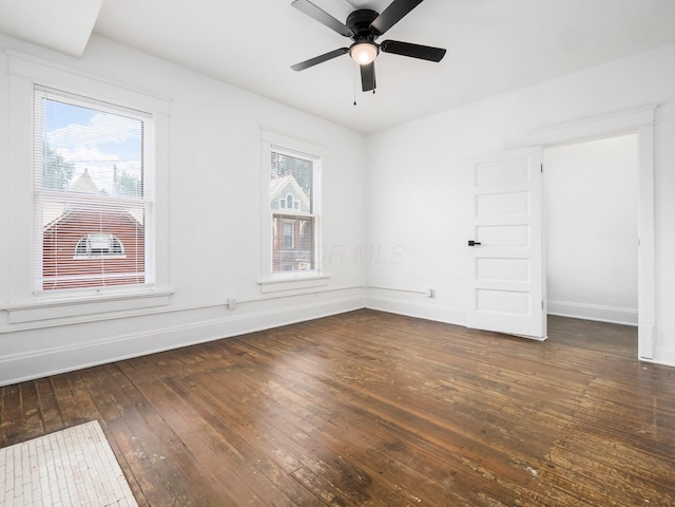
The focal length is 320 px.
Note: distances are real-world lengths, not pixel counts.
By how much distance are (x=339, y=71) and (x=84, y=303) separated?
3.35 metres

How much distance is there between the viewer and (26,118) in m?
2.57

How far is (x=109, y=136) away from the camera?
119 inches

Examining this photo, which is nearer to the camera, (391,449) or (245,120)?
(391,449)

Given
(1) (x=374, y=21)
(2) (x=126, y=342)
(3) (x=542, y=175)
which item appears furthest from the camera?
(3) (x=542, y=175)

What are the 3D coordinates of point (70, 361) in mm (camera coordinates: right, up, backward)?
(-2302, -931, -2748)

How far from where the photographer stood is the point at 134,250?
316 cm

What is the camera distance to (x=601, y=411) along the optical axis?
2100mm

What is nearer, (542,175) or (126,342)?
(126,342)

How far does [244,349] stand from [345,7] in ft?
10.6

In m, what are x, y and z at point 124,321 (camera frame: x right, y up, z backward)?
(-2.03, -0.65, -3.04)

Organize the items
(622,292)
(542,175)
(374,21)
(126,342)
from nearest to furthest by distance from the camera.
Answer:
1. (374,21)
2. (126,342)
3. (542,175)
4. (622,292)

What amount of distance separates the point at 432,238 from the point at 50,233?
435 cm

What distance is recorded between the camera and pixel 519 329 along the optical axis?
377 centimetres

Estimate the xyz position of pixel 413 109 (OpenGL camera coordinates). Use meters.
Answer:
(1.07, 2.02, -4.48)

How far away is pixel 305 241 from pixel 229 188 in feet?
4.59

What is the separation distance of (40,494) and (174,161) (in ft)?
9.35

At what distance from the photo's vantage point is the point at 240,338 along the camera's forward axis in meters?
3.73

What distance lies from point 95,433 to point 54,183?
6.96 ft

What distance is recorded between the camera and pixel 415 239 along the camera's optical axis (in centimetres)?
493

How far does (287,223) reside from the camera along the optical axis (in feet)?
14.7

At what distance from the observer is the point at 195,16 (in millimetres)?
2629

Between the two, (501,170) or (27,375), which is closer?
(27,375)
